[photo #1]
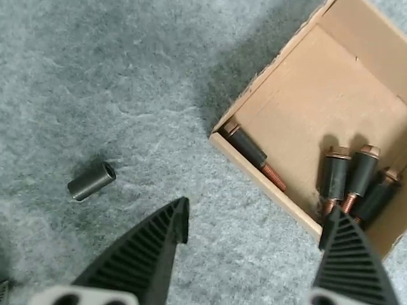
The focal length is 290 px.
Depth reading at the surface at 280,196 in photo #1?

Close to 20.5 cm.

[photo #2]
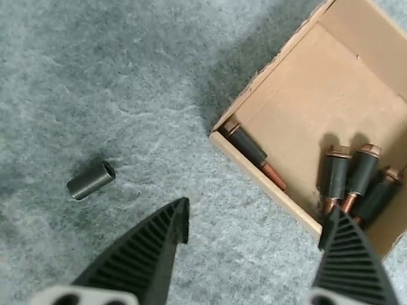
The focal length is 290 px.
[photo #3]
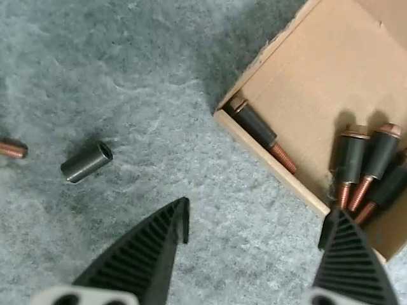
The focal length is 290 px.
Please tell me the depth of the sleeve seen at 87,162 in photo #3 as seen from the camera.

The camera is 21.1 cm from the sleeve seen at 87,162 in photo #3.

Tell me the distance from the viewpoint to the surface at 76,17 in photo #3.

Estimated at 21.6 cm.

